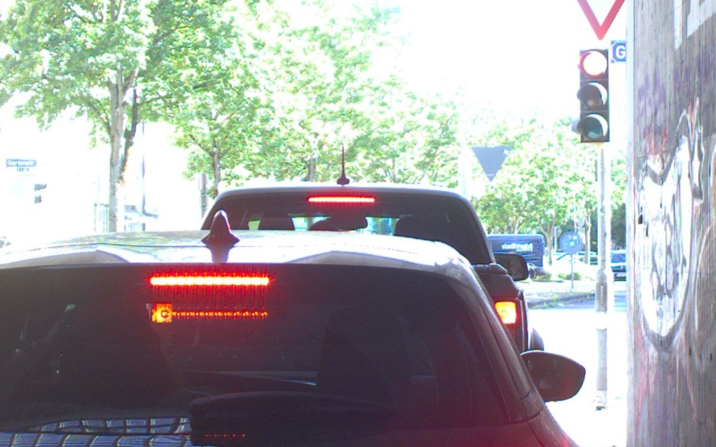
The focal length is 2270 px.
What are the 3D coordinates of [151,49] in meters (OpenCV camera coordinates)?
(-4.88, -4.07, 53.84)

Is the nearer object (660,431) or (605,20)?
(660,431)

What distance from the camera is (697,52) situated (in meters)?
13.4

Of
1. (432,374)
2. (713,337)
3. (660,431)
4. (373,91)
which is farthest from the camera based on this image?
(373,91)

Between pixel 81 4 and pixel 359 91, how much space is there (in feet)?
78.6

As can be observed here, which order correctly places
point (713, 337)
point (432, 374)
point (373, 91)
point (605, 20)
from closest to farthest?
point (432, 374), point (713, 337), point (605, 20), point (373, 91)

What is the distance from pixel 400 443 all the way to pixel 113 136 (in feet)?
209

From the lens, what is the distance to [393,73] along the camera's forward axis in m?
77.8

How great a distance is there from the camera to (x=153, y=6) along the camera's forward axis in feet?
178

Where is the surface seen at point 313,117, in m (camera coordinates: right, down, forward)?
(-1.30, -3.09, 66.78)

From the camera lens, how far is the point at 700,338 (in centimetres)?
1315

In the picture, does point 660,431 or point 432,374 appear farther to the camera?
point 660,431

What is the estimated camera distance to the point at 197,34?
60.3 meters

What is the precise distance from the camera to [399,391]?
4.54m

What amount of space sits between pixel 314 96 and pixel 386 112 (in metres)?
13.6

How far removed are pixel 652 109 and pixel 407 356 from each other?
11.0 m

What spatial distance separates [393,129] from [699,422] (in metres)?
65.1

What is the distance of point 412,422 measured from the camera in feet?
14.7

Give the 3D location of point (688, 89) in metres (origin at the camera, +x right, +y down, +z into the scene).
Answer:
(2.00, -0.81, 13.72)

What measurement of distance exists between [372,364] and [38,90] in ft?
179

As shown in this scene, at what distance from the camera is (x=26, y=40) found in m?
56.4

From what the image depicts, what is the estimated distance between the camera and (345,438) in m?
4.48
